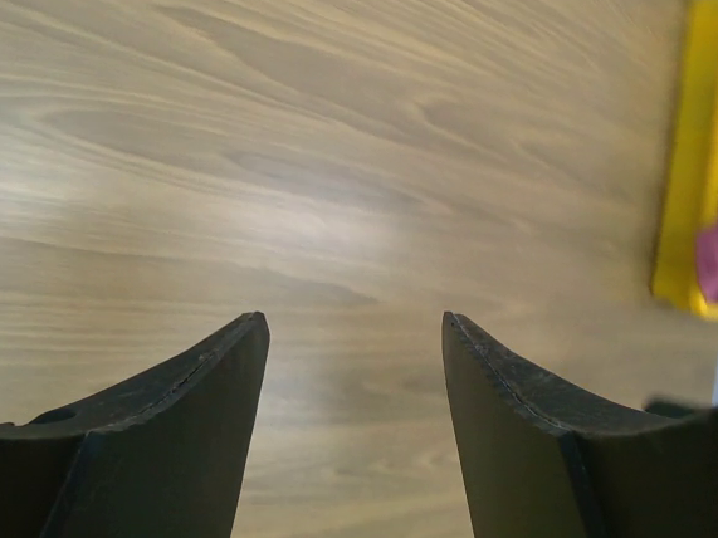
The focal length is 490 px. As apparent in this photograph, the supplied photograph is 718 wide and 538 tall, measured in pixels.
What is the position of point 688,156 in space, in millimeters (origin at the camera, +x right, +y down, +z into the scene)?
(361, -123, 524)

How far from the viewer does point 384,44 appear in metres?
0.355

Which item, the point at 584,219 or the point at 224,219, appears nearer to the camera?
the point at 224,219

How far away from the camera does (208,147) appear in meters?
0.300

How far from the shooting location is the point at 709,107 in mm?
507

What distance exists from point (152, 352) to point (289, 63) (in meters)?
0.201

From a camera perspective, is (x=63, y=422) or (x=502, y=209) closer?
(x=63, y=422)

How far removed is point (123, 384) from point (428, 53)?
0.351 metres

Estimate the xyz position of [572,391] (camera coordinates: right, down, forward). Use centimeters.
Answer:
(3.8, 2.1, 8.5)

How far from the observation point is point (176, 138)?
0.957 ft

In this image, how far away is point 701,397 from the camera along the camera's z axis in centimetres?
63.8

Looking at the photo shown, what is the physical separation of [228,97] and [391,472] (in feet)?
0.988

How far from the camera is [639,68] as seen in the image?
509 mm

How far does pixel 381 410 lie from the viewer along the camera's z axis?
38.1 centimetres

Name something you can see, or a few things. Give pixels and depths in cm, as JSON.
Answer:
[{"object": "bin", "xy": [697, 150], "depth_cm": 51.5}]

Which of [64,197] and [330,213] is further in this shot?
[330,213]

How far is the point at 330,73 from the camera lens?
0.336 metres

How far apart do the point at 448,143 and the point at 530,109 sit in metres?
0.101
